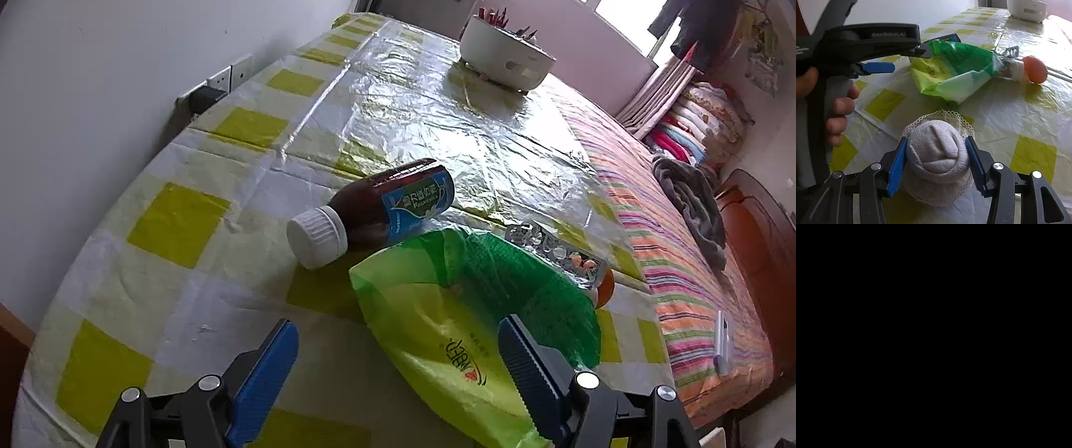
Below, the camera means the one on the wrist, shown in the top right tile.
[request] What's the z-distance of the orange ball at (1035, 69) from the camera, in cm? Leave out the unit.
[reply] 16.1
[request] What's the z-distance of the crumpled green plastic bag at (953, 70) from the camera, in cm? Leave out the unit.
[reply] 18.7
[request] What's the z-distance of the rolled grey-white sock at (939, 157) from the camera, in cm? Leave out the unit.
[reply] 9.2
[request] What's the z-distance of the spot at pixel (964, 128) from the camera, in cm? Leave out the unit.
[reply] 12.4
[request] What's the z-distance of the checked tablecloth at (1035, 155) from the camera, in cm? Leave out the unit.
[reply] 11.1
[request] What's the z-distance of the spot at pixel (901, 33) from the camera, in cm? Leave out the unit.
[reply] 9.5
